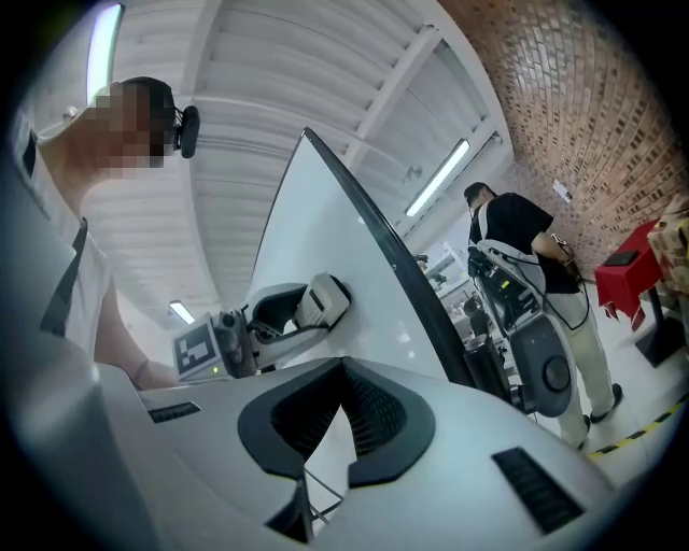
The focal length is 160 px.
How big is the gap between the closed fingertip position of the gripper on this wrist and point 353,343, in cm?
12.3

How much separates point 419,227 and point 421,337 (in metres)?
3.698

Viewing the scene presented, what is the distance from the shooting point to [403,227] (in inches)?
128.83

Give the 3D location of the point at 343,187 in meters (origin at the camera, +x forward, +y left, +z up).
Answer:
(0.245, -0.002, 0.135)

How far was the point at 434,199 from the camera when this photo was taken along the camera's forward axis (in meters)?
2.757

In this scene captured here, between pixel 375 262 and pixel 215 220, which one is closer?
pixel 375 262

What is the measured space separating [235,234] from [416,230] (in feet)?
11.284

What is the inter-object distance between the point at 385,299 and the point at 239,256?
283.7cm

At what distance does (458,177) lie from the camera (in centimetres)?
244.4

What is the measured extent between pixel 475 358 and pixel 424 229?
146.48 inches

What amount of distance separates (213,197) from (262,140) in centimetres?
84.3

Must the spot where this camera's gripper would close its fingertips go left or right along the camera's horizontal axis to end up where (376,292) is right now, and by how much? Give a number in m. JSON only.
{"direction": "right", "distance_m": 0.047}

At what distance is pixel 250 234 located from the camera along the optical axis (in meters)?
2.118

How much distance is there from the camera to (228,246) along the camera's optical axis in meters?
2.144

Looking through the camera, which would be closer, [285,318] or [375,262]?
[375,262]

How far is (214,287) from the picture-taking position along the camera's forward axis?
2.713 meters

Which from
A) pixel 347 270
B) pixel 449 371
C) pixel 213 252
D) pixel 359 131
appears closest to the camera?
pixel 449 371

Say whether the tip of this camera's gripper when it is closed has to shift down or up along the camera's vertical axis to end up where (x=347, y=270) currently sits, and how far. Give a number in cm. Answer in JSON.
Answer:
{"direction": "up", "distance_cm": 5.4}

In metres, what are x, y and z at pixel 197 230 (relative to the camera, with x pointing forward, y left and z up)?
(1.527, 1.732, 0.485)

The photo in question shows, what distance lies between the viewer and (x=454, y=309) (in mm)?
2353

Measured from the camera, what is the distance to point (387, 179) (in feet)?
7.052

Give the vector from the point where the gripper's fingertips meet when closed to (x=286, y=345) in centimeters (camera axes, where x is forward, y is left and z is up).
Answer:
(7.8, 6.2, -3.9)

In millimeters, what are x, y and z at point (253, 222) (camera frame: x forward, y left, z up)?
(1980, 1202, 664)

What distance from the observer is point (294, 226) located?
40.4 centimetres

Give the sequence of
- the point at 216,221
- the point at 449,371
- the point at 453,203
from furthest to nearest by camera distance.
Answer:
the point at 453,203 → the point at 216,221 → the point at 449,371

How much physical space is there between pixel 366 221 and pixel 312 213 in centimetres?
16.3

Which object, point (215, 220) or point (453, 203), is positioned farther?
point (453, 203)
